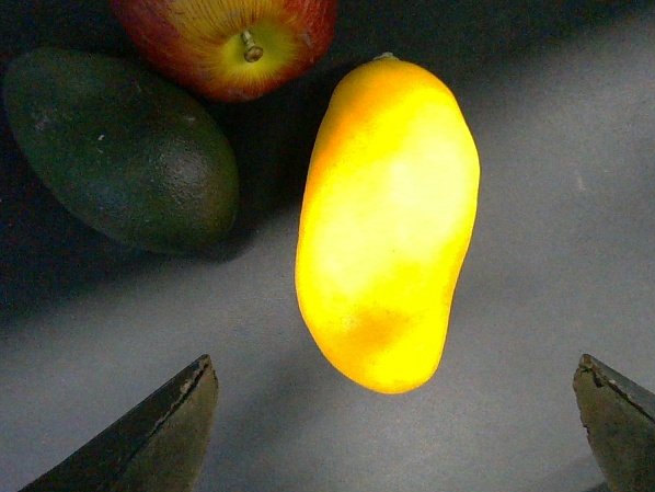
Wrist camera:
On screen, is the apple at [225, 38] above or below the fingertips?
Above.
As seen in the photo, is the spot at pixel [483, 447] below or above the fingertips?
Below.
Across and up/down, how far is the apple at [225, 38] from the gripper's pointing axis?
Left by 4.9 centimeters, then up by 6.4 centimeters.
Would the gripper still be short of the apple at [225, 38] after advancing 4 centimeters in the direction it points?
Yes.
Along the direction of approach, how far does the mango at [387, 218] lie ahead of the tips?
4.9 centimeters.
